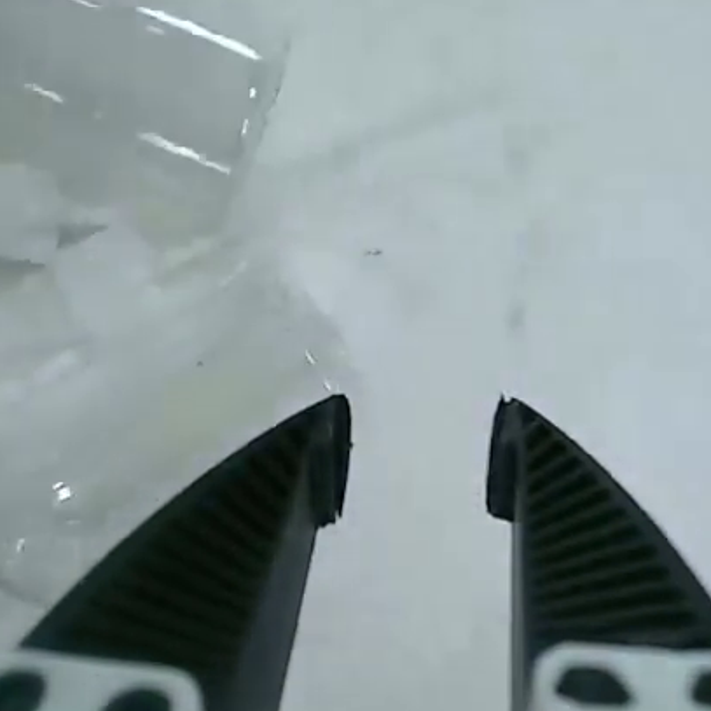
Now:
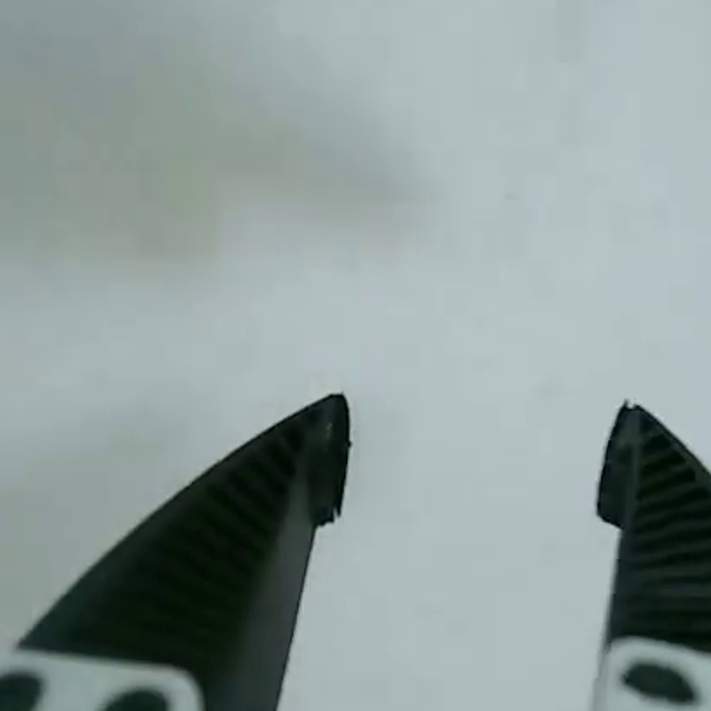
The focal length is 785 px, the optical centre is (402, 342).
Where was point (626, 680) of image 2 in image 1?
on the gripper
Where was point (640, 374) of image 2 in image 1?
out of view
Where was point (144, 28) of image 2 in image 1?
[631, 295]
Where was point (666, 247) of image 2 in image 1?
out of view
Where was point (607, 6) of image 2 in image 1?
out of view
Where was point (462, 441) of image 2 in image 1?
out of view
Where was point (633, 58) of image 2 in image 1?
out of view
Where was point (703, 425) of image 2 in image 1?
out of view
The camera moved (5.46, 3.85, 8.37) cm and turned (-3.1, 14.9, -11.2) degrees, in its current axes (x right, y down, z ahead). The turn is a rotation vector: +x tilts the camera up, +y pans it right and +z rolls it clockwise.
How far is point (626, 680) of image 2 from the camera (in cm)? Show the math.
In image 1: it moves with the camera, so can't triangulate
Depth ≈ 7.5 cm
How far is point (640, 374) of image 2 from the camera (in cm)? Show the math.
In image 1: out of view, so can't triangulate
Depth ≈ 20.2 cm
